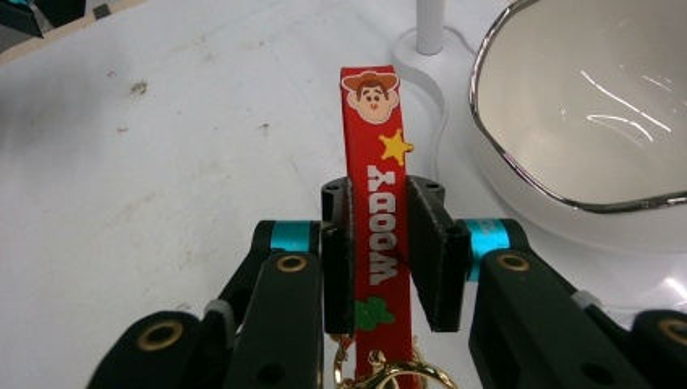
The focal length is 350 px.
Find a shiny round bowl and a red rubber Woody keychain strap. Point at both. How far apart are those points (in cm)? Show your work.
Shiny round bowl: pixel (579, 83), depth ~ 19.4 cm
Red rubber Woody keychain strap: pixel (378, 148), depth ~ 10.8 cm
Difference in the image plane ~ 13.0 cm
Depth difference = 19.4 - 10.8 = 8.6 cm
Total distance = sqrt(difference in the image plane**2 + depth difference**2) = sqrt(13.0**2 + 8.6**2) = 15.6 cm
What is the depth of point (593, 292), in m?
0.165
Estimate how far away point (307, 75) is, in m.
0.305
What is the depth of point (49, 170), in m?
0.296
